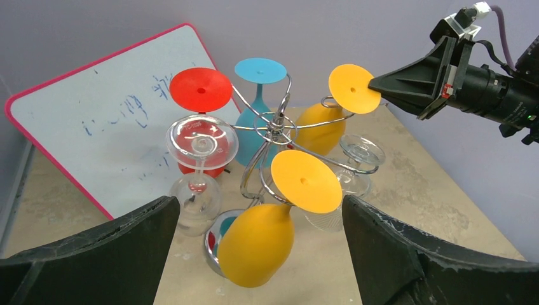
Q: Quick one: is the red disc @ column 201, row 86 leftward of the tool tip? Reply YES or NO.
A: YES.
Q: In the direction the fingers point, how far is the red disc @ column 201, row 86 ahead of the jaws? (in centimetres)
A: Roughly 20.8 cm.
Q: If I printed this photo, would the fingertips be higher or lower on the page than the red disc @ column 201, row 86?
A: Lower.
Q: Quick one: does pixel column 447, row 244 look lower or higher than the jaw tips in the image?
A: Lower.
